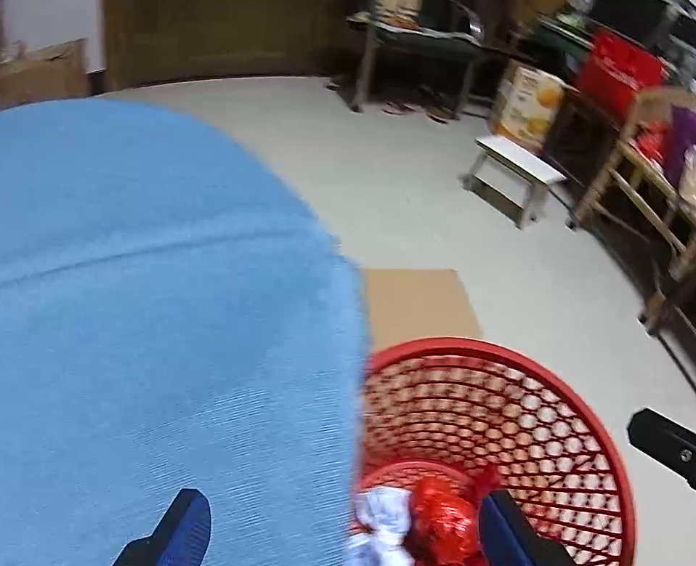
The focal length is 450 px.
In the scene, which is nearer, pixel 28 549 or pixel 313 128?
pixel 28 549

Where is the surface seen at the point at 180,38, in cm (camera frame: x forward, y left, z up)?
(206.3, 87.4, 139.0)

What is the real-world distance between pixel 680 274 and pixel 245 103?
193.3 centimetres

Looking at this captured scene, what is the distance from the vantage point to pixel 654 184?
4.138ft

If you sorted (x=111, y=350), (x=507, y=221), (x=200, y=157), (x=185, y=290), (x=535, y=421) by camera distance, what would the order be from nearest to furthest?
(x=111, y=350) → (x=185, y=290) → (x=535, y=421) → (x=200, y=157) → (x=507, y=221)

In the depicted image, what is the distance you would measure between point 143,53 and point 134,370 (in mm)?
2490

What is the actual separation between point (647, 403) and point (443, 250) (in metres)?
0.767

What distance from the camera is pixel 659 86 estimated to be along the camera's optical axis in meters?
1.309

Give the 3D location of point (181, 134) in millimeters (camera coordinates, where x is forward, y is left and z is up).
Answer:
(399, 157, 152)

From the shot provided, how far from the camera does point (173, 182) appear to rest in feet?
1.089

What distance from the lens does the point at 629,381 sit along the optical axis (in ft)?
3.564

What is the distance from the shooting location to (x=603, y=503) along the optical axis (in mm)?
254

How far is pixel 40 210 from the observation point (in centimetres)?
29.4

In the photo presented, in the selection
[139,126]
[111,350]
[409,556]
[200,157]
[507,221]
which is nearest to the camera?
[111,350]

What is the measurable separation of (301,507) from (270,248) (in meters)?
0.167

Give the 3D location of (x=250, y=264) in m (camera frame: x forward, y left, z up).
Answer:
(0.271, 0.059, 0.012)

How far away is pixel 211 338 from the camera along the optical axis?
0.224 meters

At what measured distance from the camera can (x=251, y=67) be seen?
7.604ft

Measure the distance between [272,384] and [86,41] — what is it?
250.4 centimetres

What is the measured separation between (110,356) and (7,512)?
9.7cm

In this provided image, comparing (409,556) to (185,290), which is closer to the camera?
(185,290)

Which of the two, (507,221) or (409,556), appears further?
(507,221)

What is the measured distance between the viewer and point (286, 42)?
2.278 metres
